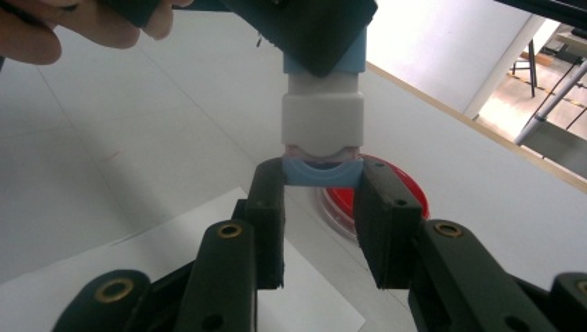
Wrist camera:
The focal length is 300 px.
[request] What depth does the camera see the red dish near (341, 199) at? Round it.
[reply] Approx. 19 centimetres.
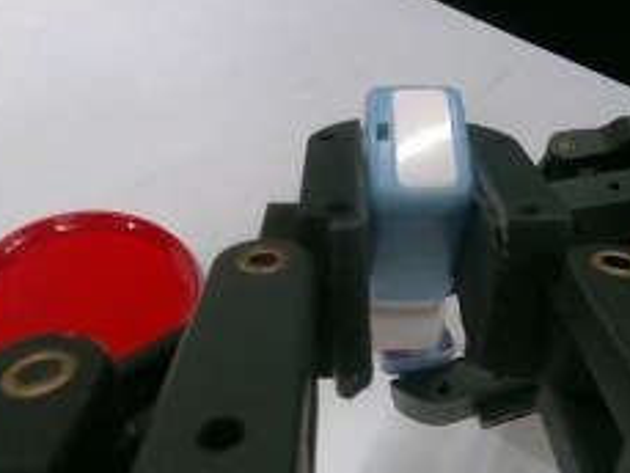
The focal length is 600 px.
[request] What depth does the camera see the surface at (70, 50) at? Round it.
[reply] Approx. 34 centimetres.
